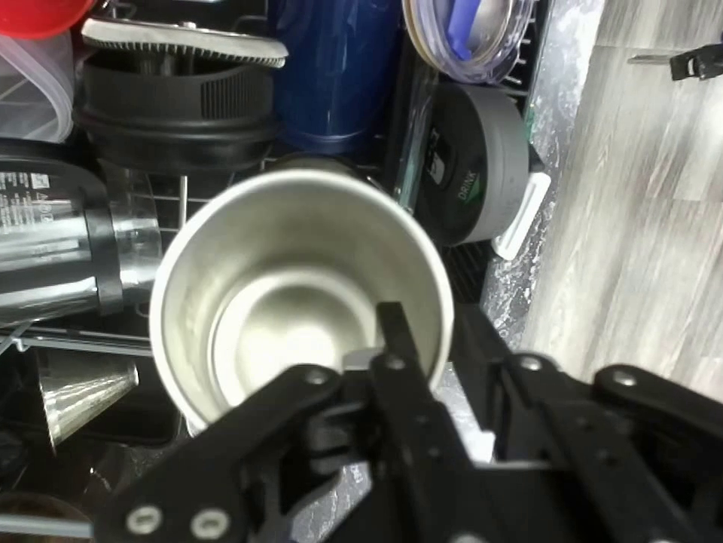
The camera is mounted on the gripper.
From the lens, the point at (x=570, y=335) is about 63.3 in away.
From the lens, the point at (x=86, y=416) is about 19.0 in away.
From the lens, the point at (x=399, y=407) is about 4.0 in away.
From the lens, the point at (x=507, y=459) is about 5.0 in away.
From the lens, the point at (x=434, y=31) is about 9.8 in away.
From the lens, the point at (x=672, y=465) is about 4.5 in away.
